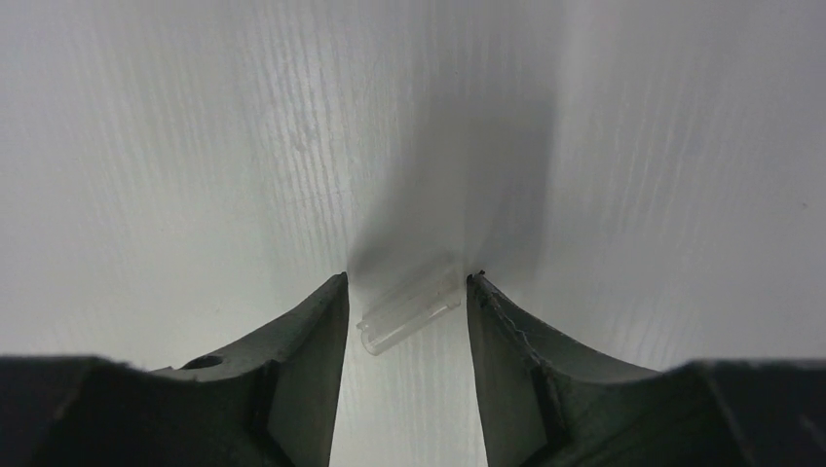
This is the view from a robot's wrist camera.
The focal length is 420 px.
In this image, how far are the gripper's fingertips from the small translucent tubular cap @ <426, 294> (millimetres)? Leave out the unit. 10
